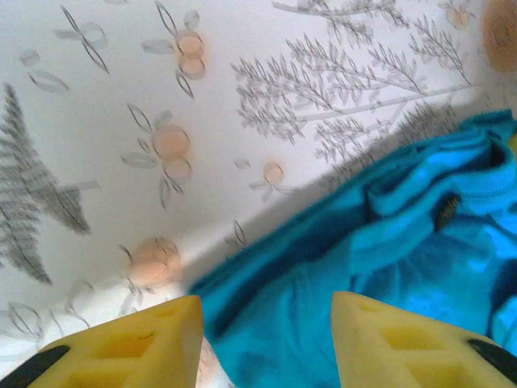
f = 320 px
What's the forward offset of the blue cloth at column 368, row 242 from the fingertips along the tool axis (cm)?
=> 4.0
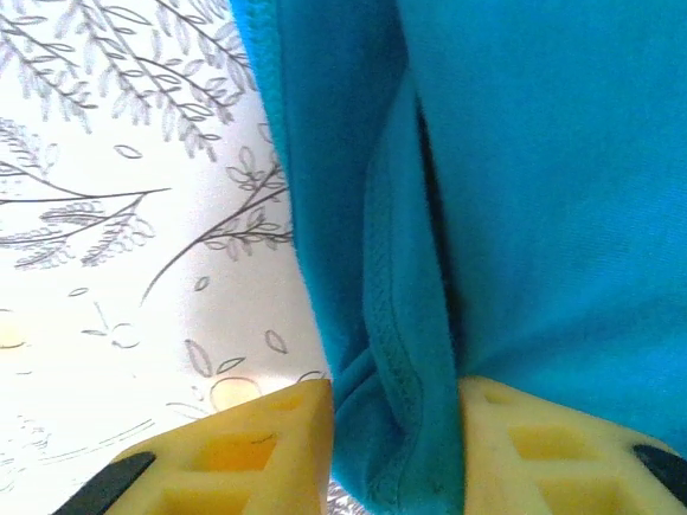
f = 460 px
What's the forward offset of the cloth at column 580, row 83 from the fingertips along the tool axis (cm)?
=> 3.0
